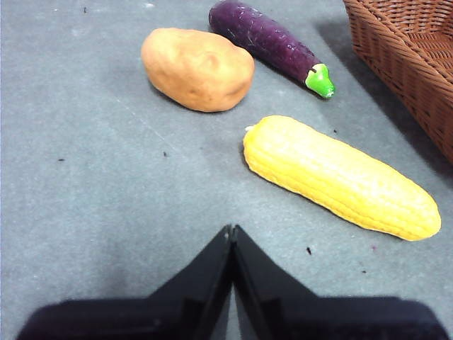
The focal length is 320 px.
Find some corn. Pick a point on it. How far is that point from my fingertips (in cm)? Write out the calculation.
Where the fingertips would meet: pixel (231, 235), depth ≈ 13.3 cm
Corn: pixel (315, 166), depth ≈ 20.2 cm
Forward = object depth - fingertip depth = 20.2 - 13.3 = 6.9 cm
Right of the fingertips ≈ 5.2 cm
Down from the fingertips ≈ -3.0 cm
Straight-line distance = √(forward² + right² + down²) = √(6.9² + 5.2² + (-3.0)²) = 9.1 cm
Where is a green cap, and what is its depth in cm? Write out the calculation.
Location: (318, 81)
Edge pixels: (309, 71), (334, 87)
Span in pixels = √((334 - 309)² + (87 - 71)²) = 30 px
Actual span ≈ 2.7 cm
Depth = focal length · actual span / span in pixels = 320 · 2.7 / 30 = 28.8 cm
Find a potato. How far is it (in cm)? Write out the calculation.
Location: (195, 66)
Edge pixels: (141, 59), (251, 81)
Span in pixels = √((251 - 141)² + (81 - 59)²) = 112 px
Actual span ≈ 8.9 cm
Depth = focal length · actual span / span in pixels = 320 · 8.9 / 112 = 25.4 cm
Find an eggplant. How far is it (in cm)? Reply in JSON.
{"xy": [250, 30], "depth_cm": 33.0}
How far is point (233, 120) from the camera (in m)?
0.28
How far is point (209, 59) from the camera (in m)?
0.24
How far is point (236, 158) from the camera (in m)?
0.25
